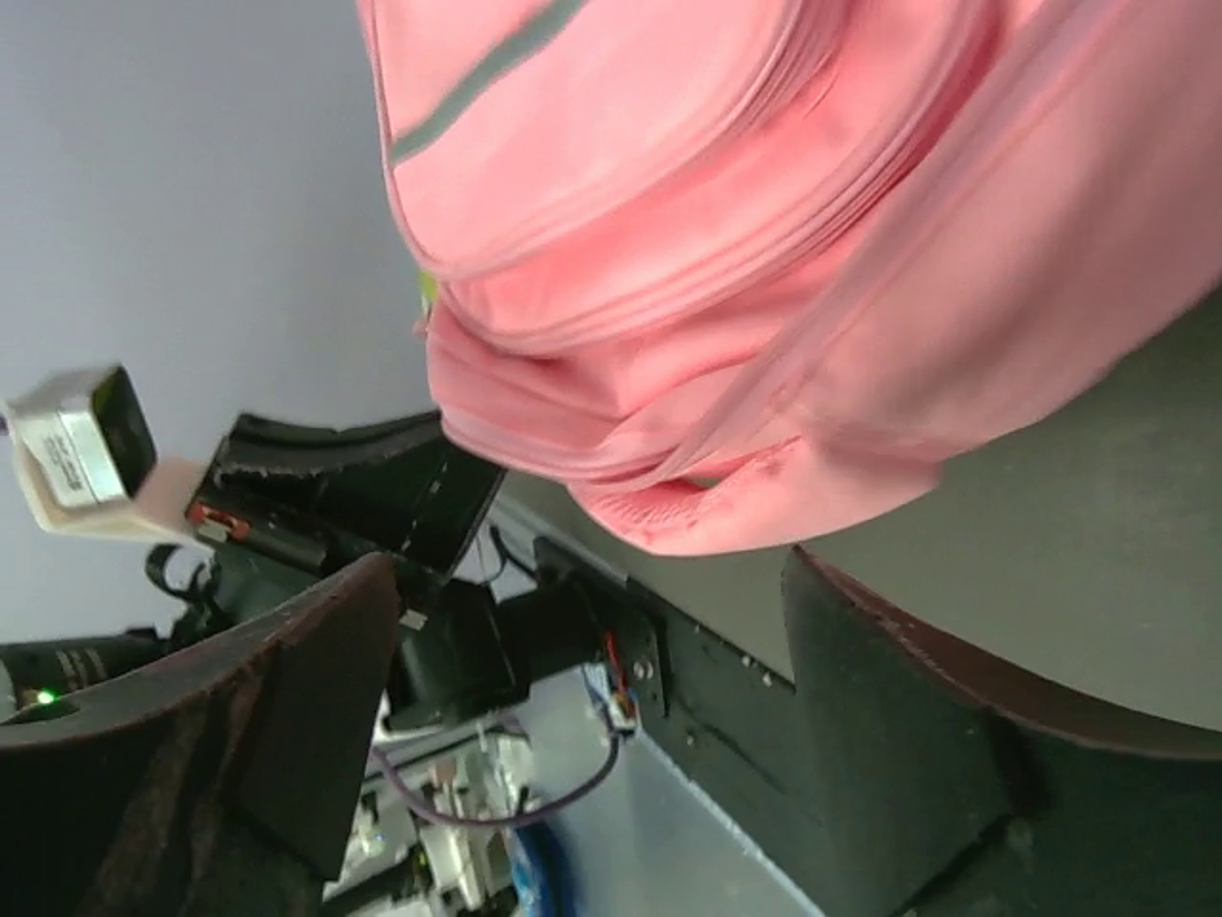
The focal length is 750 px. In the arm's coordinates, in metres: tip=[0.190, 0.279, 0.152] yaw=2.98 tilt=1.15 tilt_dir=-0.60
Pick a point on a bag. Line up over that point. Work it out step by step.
Bag: at (739, 333)
Going straight down, the gripper lands at: (1048, 438)
Gap right in the image ≈ -0.046 m
Gap up in the image ≈ 0.027 m
Image right, in the arm's axes = (cos(yaw), sin(yaw)) = (cos(2.98), sin(2.98)) = (-0.987, 0.161)
Image up, in the arm's axes = (-sin(yaw), cos(yaw)) = (-0.161, -0.987)
Move = gap right × image right + gap up × image up = -0.046 × (-0.987, 0.161) + 0.027 × (-0.161, -0.987) = (0.041, -0.034) m
New position = tip + move = (0.190, 0.279) + (0.041, -0.034) = (0.231, 0.245) m
Length of the move = √(0.041² + (-0.034)²) = 0.053 m
Lined up before the move (within 0.02 m)? 0.053 ≥ 0.02, so no
